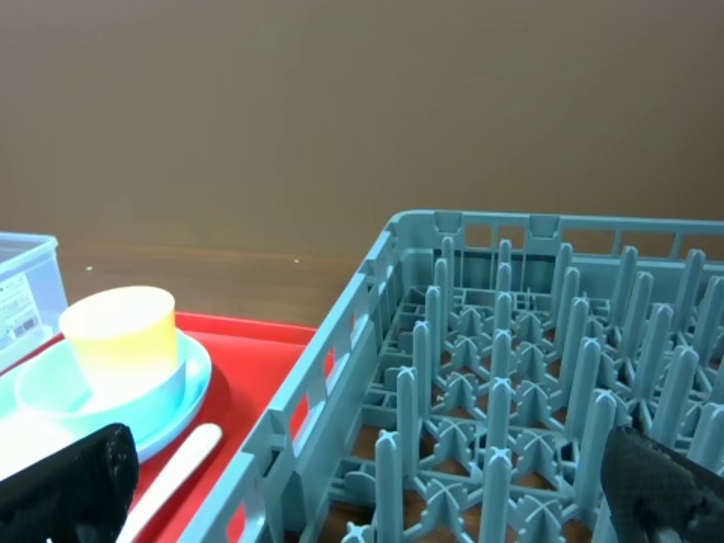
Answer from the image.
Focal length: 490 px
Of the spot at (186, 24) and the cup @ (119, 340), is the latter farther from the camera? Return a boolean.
false

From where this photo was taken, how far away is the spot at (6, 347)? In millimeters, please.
Roughly 439 mm.

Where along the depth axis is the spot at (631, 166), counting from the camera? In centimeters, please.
The spot at (631, 166) sits about 54.7 cm away.

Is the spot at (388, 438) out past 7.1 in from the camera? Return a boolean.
true

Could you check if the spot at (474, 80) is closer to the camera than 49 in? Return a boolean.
true

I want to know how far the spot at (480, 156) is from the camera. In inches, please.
22.9 in.

